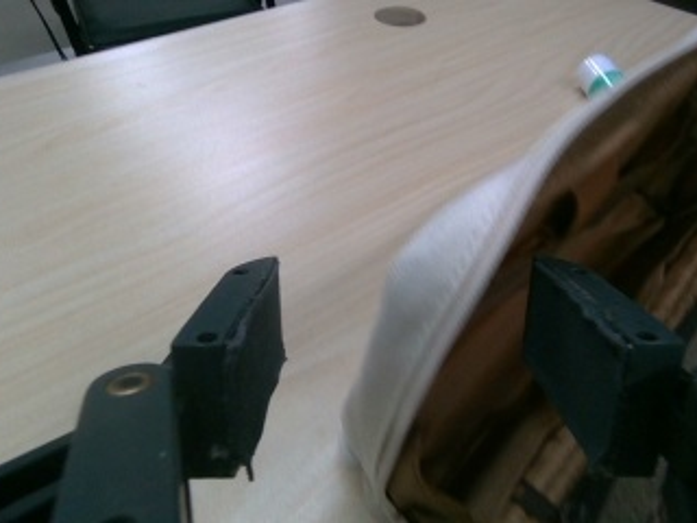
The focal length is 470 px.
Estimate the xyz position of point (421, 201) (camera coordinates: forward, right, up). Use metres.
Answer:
(0.271, 0.042, 0.034)

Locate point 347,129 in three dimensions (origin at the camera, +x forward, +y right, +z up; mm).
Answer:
(319, -1, 89)

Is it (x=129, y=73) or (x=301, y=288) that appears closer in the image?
(x=301, y=288)

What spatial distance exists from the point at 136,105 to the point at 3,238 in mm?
136

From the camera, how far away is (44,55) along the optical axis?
1342mm

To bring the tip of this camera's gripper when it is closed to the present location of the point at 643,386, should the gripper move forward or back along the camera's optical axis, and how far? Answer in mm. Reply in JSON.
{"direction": "back", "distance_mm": 46}

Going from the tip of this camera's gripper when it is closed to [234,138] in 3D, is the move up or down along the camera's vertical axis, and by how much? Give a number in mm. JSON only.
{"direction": "up", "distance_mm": 88}

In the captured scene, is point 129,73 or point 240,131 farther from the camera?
point 129,73

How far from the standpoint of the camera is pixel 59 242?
0.25 metres

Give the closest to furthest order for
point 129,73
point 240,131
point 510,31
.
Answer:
point 240,131
point 129,73
point 510,31

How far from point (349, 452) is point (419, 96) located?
0.27m

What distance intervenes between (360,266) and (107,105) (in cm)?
23.2

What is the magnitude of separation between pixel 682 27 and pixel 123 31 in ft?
3.55

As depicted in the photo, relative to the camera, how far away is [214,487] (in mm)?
169

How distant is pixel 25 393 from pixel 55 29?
4.916 ft

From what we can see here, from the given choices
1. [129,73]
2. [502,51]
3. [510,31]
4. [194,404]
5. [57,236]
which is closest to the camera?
[194,404]

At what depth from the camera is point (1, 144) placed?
1.000 feet

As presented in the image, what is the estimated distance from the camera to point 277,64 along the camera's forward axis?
0.38 metres

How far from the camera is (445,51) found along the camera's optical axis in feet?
1.32

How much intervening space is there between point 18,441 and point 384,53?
362 millimetres

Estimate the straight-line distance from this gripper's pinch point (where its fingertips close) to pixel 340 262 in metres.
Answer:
0.13

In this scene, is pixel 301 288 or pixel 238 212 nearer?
pixel 301 288

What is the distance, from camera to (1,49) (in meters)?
1.31

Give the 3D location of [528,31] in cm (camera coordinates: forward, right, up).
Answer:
(43.1, 16.6, 21.3)

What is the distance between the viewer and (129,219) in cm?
26.0

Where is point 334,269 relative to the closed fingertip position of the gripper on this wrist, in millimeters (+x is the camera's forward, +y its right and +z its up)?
(123, -19, 4)

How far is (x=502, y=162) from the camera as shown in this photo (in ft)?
0.97
